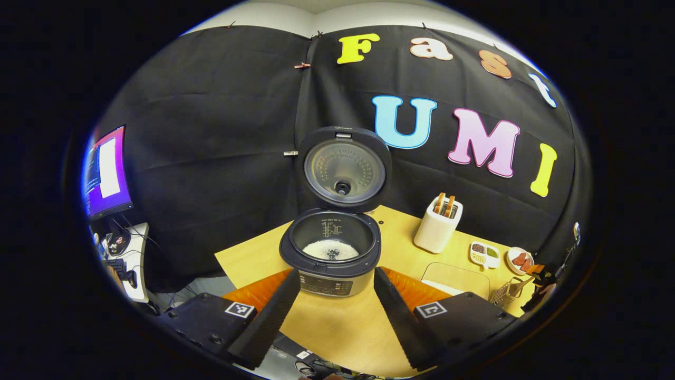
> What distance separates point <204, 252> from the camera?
Point <204, 252> sits about 69.8cm away.
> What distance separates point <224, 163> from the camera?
Point <224, 163> sits about 71.3cm away.
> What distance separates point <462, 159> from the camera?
Point <462, 159> sits about 58.4cm away.
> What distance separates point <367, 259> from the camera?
Point <367, 259> sits about 30.5cm away.
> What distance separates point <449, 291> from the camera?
Point <449, 291> sits about 32.3cm away.
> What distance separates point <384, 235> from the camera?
Point <384, 235> sits about 60.7cm away.
